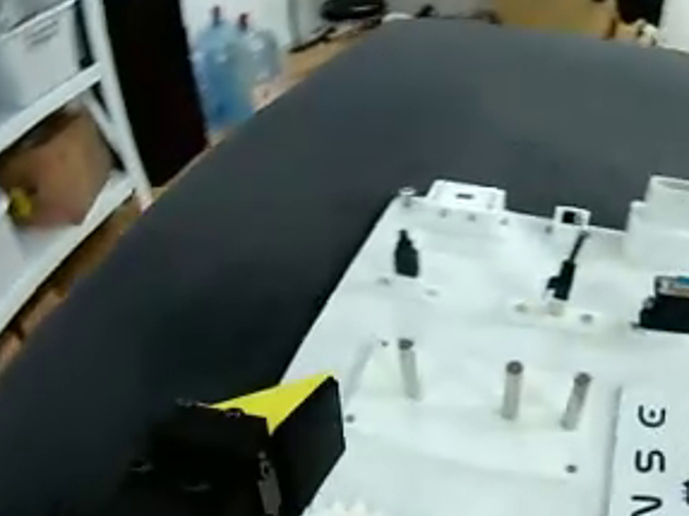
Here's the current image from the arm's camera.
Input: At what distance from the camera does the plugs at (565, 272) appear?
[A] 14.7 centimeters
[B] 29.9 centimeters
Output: [B]
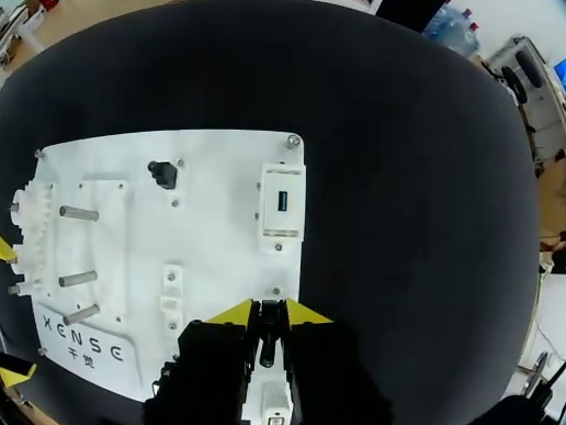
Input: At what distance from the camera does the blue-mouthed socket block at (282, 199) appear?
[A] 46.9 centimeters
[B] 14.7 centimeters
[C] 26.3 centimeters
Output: [B]
